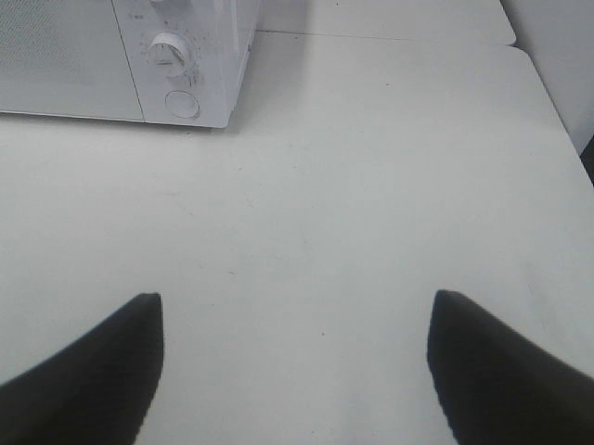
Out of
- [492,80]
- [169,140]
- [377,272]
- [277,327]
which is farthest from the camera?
[492,80]

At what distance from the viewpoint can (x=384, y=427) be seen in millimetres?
334

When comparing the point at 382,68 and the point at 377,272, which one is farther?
the point at 382,68

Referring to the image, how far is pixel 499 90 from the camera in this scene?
0.62 meters

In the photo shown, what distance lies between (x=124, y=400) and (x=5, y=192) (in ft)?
1.51

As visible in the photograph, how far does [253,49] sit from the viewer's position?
660 millimetres

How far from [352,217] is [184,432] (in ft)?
0.79

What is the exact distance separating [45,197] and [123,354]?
43.5 centimetres

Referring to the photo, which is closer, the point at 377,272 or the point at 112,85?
the point at 377,272

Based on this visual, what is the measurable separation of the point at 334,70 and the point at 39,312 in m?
0.45

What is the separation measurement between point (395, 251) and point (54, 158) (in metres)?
0.37

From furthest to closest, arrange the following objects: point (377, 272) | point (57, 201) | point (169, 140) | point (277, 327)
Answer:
point (169, 140) > point (57, 201) > point (377, 272) > point (277, 327)

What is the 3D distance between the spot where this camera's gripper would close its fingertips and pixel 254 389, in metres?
0.26

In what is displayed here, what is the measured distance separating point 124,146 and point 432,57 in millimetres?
435

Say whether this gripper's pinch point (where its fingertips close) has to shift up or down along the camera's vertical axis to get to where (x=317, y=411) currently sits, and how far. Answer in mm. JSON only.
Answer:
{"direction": "down", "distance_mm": 120}

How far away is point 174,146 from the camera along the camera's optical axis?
523mm

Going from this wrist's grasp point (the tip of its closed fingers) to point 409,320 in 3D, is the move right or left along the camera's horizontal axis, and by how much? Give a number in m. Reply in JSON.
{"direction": "right", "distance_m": 0.095}

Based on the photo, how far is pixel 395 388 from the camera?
352mm

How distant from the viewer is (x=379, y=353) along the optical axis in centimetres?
37.0

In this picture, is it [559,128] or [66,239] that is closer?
[66,239]

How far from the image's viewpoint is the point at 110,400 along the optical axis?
0.09 m

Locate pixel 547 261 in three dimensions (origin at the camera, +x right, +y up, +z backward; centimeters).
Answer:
(23.3, -5.4, -43.4)

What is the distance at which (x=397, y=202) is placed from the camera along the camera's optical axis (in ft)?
1.56

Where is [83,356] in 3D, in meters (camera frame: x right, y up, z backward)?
(-0.038, -0.028, -0.085)

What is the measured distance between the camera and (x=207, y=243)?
437 mm

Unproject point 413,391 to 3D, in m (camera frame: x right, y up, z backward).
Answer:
(0.088, -0.141, -0.351)

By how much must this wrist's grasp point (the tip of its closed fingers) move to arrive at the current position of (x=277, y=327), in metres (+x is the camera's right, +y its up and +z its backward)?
(-0.015, -0.071, -0.262)
